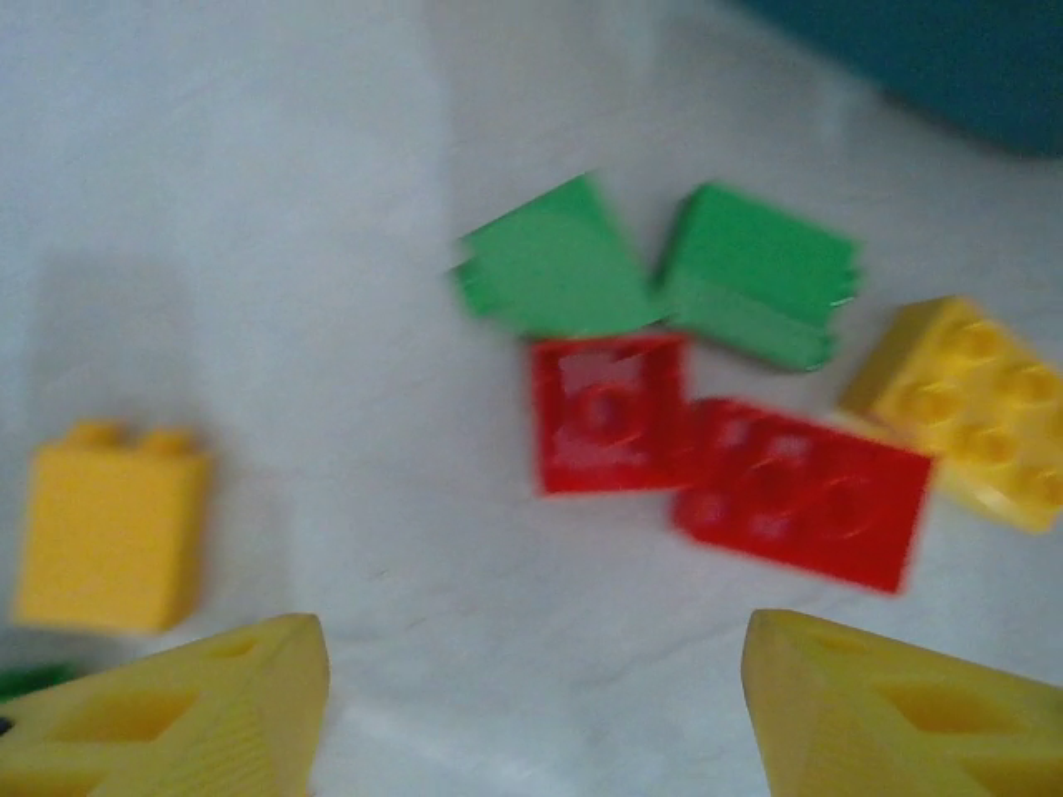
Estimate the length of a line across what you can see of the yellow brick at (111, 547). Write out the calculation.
Real size ≈ 4.0 cm
Edges: (102, 629), (123, 443)
Size in pixels = sqrt((123 - 102)^2 + (629 - 443)^2) = 187 px
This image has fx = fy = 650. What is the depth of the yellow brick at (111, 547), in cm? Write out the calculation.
Depth = focal length * real size / size in pixels = 650 * 4.0 / 187 = 13.9 cm
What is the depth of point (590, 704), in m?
0.158
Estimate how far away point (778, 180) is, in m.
0.157
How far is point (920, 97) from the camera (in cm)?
14.7
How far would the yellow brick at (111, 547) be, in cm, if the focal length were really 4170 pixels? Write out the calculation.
Depth = focal length * real size / size in pixels = 4170 * 4.0 / 187 = 89.2 cm
